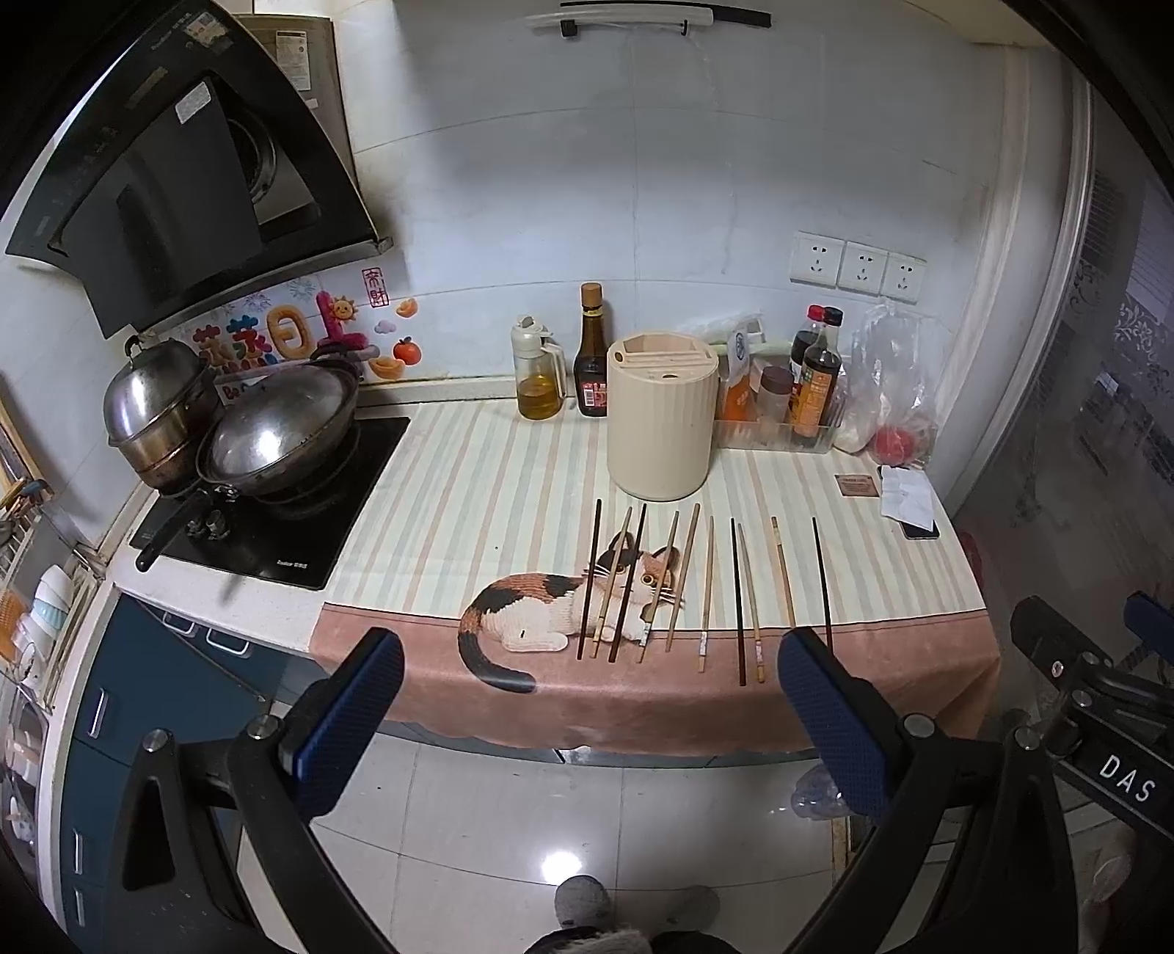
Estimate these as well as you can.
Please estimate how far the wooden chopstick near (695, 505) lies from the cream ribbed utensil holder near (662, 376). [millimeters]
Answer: 227
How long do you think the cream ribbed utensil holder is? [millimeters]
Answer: 263
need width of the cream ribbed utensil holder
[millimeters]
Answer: 155
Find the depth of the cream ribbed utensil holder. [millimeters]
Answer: 571
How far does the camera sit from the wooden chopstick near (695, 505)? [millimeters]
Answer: 703
